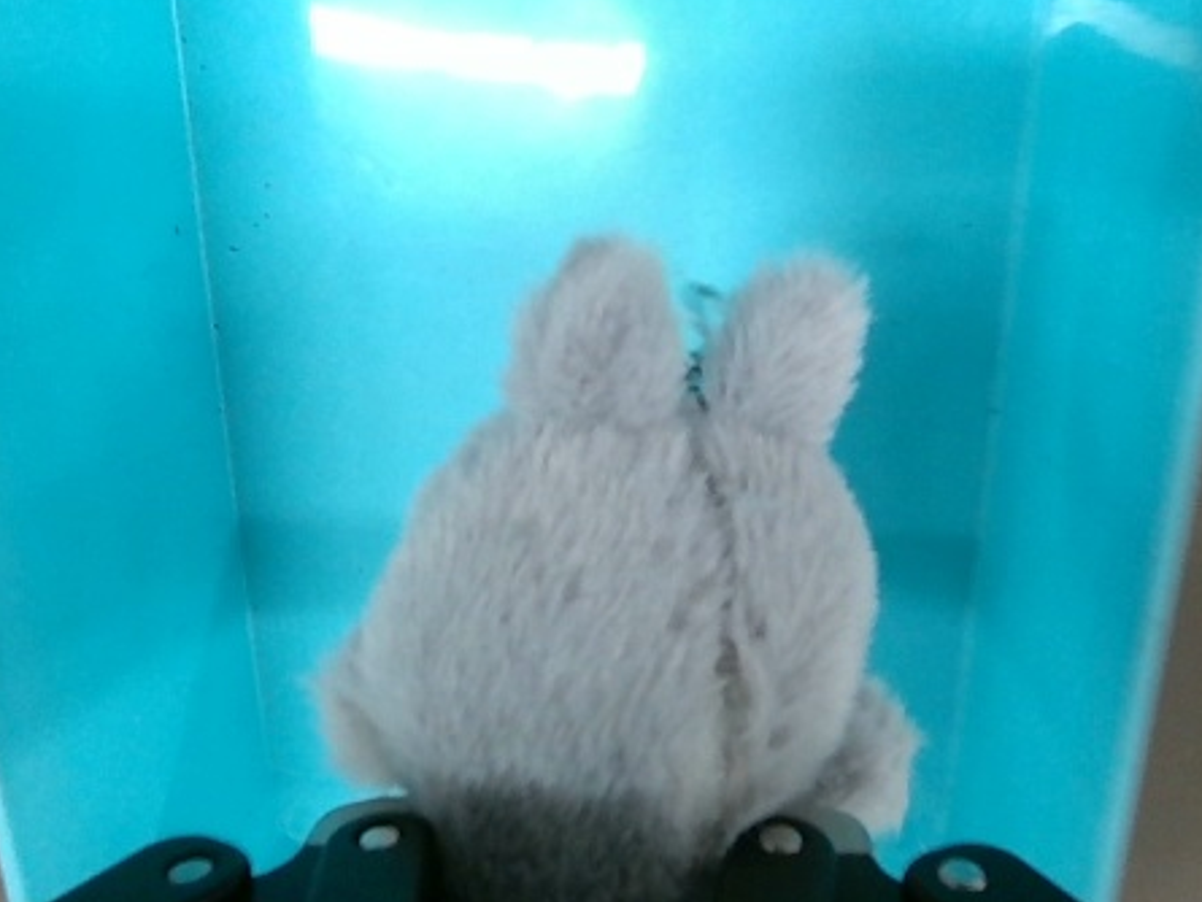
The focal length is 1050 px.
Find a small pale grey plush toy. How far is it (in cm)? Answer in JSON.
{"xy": [603, 660], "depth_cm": 12.0}
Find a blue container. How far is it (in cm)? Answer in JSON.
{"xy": [244, 58], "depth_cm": 26.8}
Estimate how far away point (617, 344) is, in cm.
13.7
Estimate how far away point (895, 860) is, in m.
0.313
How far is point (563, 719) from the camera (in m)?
0.118
